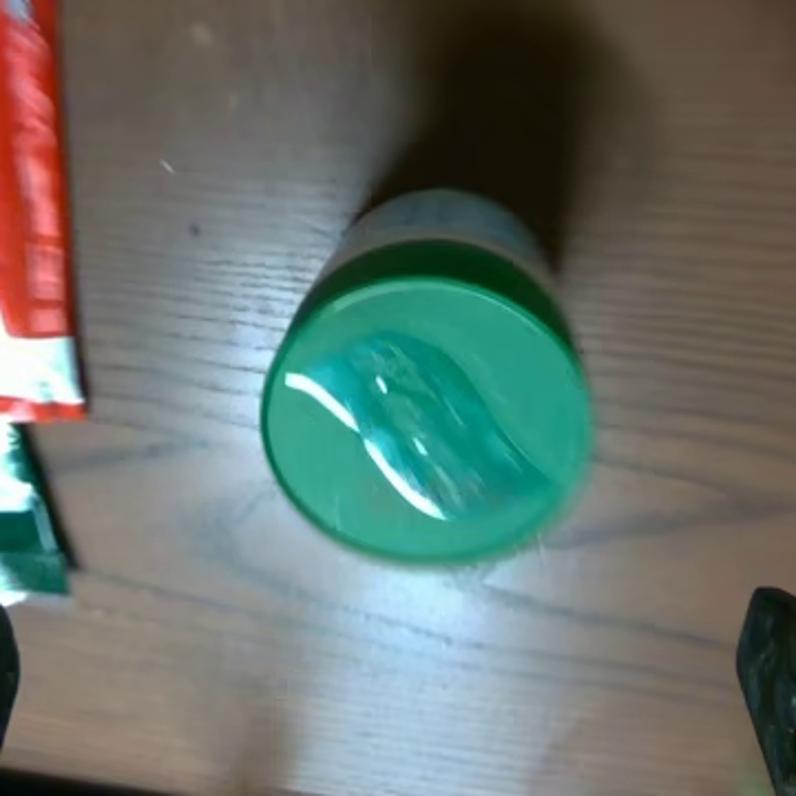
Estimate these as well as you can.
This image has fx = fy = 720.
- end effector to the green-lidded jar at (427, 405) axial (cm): 5
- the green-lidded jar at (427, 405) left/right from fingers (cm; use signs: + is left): -1
